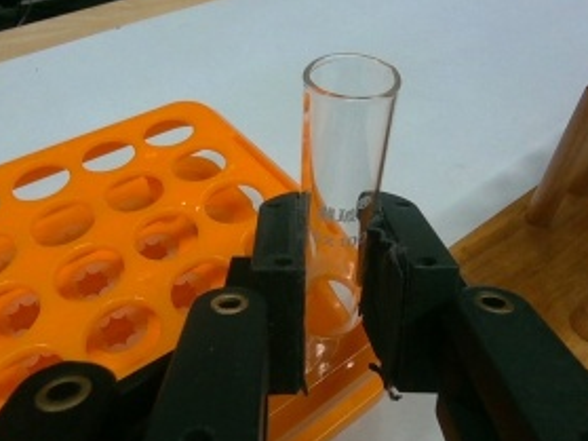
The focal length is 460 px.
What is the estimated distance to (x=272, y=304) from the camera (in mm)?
77

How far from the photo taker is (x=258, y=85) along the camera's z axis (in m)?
0.275

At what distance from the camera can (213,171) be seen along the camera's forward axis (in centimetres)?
15.6

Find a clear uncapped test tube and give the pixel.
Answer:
(350, 131)

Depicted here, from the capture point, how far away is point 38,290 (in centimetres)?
11.8

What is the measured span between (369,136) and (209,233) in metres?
0.076

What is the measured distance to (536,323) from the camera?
67 millimetres

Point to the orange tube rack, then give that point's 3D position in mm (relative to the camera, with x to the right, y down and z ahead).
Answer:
(55,239), at (-70, 6, 133)

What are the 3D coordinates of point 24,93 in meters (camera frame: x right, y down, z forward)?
(-0.160, -0.075, 0.268)

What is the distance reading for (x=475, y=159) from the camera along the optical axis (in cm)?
23.0

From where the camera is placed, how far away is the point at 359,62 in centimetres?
6.6

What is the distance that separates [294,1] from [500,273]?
11.18 inches

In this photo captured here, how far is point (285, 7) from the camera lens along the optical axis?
351 millimetres

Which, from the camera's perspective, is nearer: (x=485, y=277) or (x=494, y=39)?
(x=485, y=277)

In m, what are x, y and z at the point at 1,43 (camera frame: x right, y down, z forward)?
(-0.229, -0.138, 0.352)

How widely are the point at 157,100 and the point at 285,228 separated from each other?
0.678 ft

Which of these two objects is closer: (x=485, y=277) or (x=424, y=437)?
(x=424, y=437)

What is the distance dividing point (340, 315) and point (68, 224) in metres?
0.090

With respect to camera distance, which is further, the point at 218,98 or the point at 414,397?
the point at 218,98
